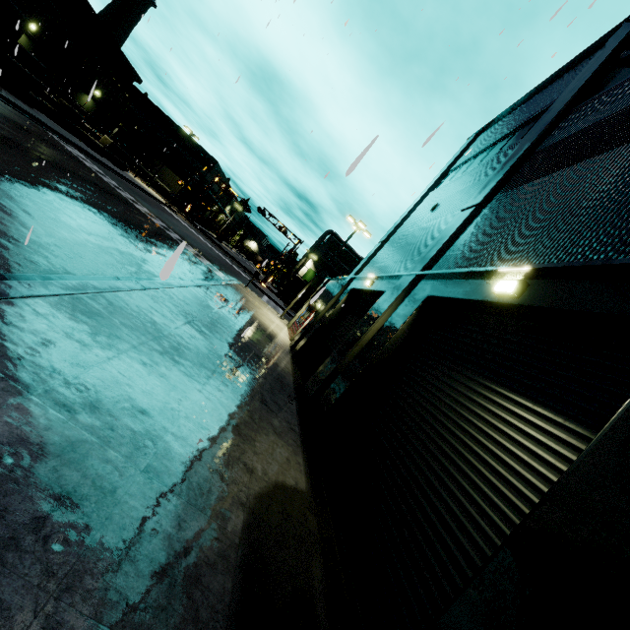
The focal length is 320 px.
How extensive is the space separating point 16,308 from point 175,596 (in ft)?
11.9

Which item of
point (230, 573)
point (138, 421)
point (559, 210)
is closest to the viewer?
point (230, 573)

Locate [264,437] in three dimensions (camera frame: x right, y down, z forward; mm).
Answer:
(-916, 2214, 5691)

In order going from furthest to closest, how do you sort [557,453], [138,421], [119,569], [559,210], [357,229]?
[357,229]
[559,210]
[138,421]
[557,453]
[119,569]

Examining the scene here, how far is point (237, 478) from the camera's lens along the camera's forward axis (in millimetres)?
4129

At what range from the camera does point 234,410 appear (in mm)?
5719

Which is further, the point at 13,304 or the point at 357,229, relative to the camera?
the point at 357,229

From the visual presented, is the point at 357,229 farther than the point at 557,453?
Yes

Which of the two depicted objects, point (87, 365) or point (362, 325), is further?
point (362, 325)

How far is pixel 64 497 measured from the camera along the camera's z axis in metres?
2.40

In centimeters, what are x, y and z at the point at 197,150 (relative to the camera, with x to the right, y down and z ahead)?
(-2039, -2858, 5459)

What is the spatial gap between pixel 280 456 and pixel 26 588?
155 inches

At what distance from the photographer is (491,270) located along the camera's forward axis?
5.46 meters

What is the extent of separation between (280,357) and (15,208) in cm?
868

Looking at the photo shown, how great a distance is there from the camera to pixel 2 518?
2025 millimetres

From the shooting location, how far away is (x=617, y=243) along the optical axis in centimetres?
397

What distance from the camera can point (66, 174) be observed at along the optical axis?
44.4 ft

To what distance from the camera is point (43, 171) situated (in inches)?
440

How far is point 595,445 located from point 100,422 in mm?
4609

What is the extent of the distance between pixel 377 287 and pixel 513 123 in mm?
8670

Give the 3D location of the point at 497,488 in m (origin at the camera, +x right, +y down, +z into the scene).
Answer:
(1.97, 1.88, 3.40)

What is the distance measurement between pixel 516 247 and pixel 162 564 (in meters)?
6.79

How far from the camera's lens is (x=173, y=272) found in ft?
42.2
